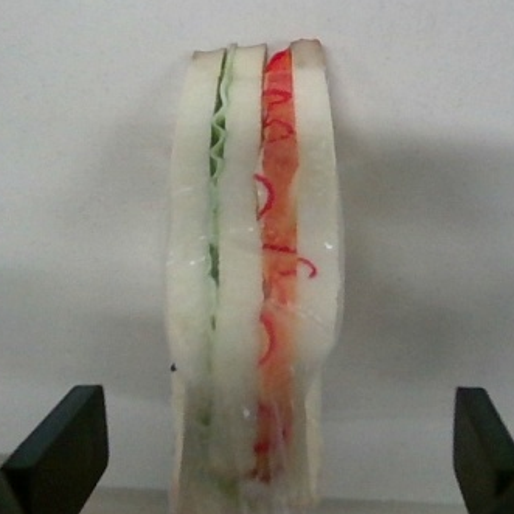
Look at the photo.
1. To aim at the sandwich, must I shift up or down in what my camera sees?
up
